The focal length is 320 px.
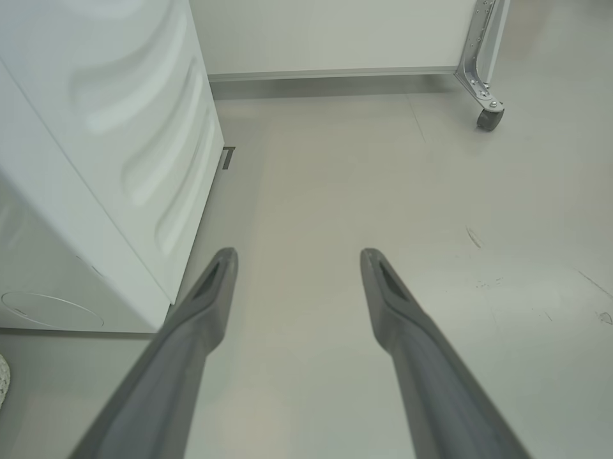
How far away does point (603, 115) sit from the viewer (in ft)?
2.68

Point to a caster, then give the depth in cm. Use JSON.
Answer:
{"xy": [490, 119], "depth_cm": 76.5}

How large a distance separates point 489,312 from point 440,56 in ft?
2.27

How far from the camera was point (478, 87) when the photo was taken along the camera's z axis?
81.3cm

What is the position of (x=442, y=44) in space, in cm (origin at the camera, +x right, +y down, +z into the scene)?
(33.1, -45.7, 82.9)

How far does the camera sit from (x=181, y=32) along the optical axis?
487mm

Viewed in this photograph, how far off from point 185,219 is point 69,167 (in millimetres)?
254

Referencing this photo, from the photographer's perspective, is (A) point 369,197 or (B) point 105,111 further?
(A) point 369,197

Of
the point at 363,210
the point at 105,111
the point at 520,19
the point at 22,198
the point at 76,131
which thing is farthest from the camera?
the point at 520,19

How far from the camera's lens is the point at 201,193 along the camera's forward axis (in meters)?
0.57

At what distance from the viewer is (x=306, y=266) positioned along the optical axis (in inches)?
20.24

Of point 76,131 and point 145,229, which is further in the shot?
point 145,229

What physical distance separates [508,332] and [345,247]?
0.849 ft

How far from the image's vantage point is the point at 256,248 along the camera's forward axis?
545 mm

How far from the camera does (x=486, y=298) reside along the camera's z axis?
0.46 meters

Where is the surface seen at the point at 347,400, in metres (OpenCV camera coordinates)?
(0.049, 0.210, 0.373)

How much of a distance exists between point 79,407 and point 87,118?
0.35m

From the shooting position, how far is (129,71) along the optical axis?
34.6 cm
